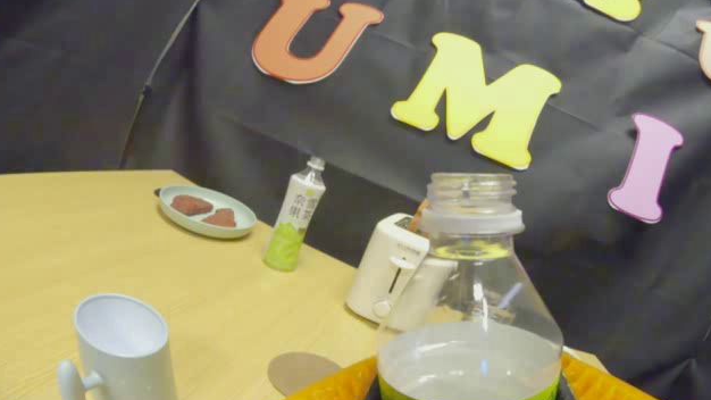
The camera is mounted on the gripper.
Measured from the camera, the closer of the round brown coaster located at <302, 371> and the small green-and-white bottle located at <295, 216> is the round brown coaster.
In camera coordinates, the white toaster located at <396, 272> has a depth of 500mm.
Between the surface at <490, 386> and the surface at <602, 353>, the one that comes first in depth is the surface at <490, 386>.
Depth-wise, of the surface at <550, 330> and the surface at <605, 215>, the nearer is the surface at <550, 330>.
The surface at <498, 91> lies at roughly 753mm from the camera.
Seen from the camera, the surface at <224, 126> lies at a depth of 883mm.
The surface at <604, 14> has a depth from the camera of 685mm.
